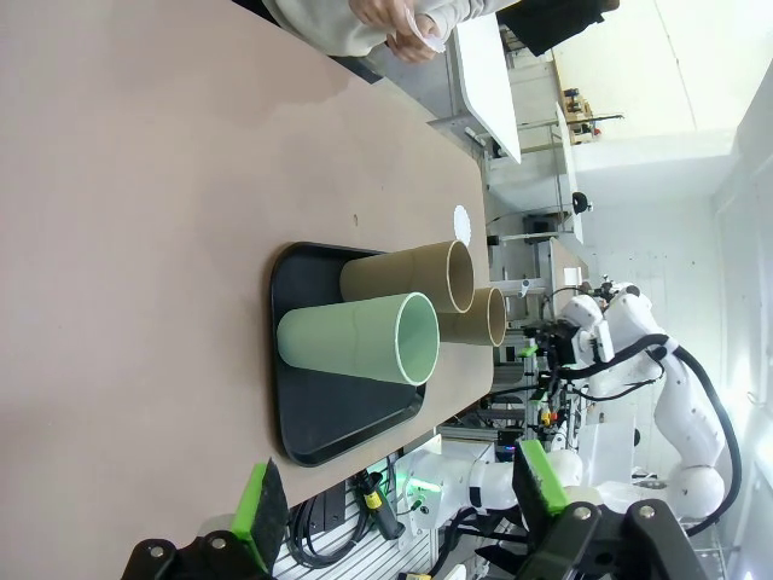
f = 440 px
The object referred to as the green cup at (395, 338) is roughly 16.9 centimeters long.
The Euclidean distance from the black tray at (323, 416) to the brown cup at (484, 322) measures 24.7 centimeters.
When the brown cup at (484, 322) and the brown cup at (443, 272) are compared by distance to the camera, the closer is the brown cup at (443, 272).
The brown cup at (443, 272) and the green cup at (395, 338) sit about 13.4 centimeters from each other.
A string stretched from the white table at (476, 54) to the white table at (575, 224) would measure 249.7 centimeters.
